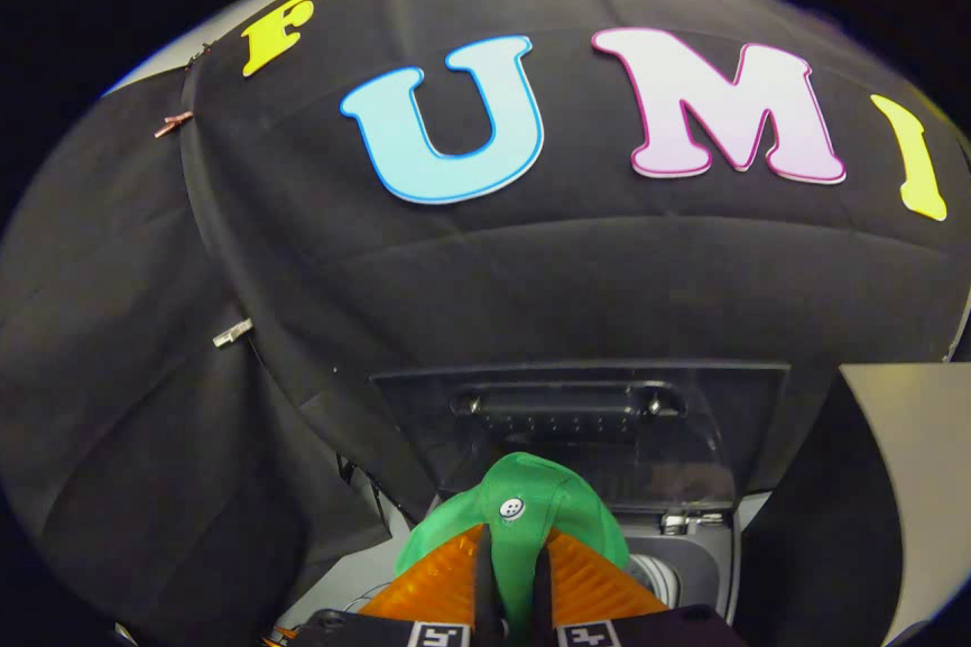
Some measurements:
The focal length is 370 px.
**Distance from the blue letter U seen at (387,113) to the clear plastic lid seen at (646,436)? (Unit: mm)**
619

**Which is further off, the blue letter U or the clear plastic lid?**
blue letter U

